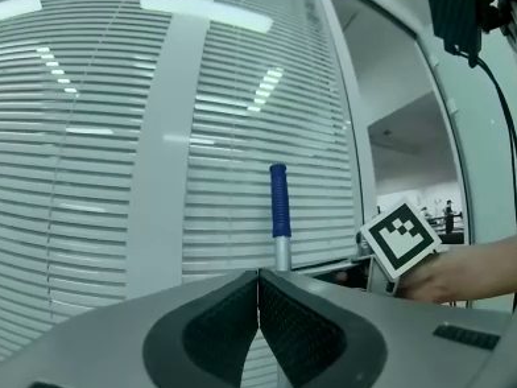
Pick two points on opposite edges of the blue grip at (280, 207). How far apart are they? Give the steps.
Actual size: about 12.5 cm
Opposite edges: (277, 164), (282, 235)
Apparent size = sqrt((282 - 277)^2 + (235 - 164)^2) = 71 px
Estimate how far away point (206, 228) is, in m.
0.344
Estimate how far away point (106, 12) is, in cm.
37.4
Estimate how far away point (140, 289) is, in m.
0.278
